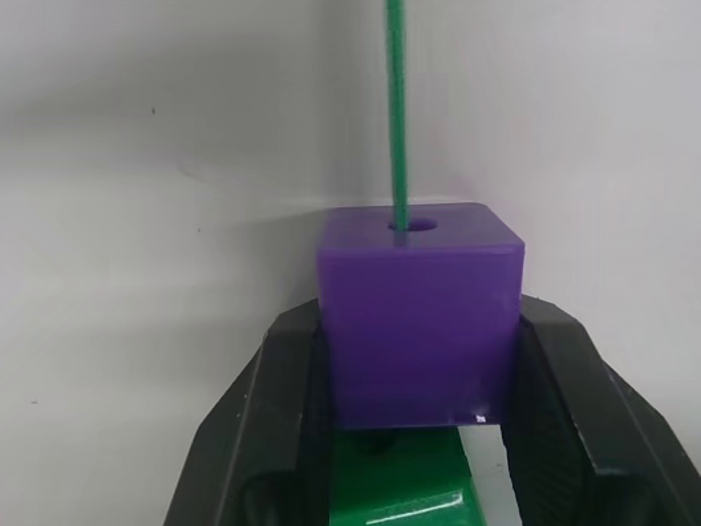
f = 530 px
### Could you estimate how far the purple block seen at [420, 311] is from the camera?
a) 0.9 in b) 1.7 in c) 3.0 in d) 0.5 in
c) 3.0 in

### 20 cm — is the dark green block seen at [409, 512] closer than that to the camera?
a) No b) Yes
b) Yes

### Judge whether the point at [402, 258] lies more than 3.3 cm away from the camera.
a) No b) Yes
b) Yes

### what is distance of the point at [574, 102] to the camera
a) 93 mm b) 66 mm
a) 93 mm

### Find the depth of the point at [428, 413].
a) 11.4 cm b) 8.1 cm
b) 8.1 cm

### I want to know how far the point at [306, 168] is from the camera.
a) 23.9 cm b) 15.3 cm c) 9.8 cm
c) 9.8 cm

